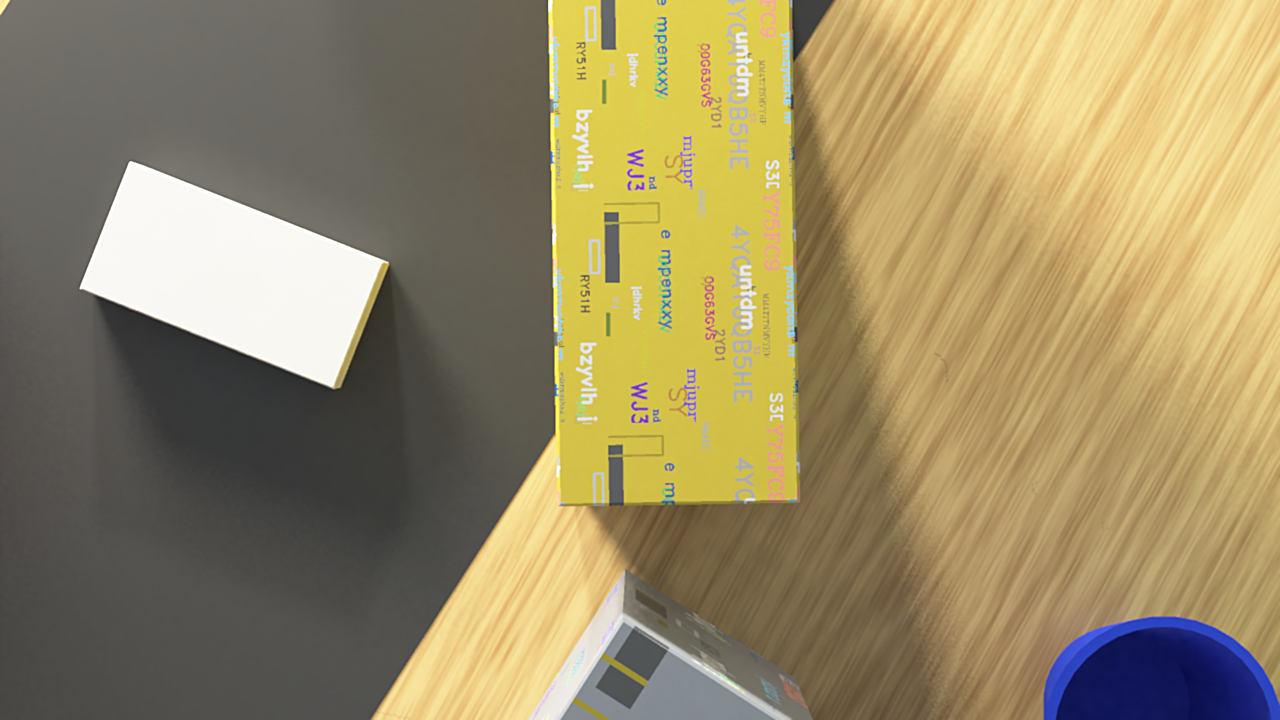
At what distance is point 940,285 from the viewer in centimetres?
131.4

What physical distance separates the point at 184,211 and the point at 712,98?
0.233 meters

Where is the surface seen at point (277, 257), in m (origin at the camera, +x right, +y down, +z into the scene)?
(-0.107, -0.030, 1.283)

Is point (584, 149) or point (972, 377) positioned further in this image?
point (972, 377)

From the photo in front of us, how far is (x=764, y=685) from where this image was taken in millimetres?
1187

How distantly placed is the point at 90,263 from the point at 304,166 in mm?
74

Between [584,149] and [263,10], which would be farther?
[263,10]

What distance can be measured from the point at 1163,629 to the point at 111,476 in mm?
322

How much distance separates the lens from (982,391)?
4.311 ft

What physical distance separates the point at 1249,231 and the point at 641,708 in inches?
12.24

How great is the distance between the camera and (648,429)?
110.9cm

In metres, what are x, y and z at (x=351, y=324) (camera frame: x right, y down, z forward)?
(-0.085, -0.010, 1.283)

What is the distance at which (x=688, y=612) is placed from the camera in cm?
129.8

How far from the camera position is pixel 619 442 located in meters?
1.109

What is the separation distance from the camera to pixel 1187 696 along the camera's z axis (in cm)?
131.1

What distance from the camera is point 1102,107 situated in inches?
51.70

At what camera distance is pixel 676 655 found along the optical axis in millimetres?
1097

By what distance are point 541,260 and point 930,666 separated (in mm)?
170

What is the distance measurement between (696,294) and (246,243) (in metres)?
0.219

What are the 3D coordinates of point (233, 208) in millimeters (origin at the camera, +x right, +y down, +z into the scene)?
(-120, -45, 1283)
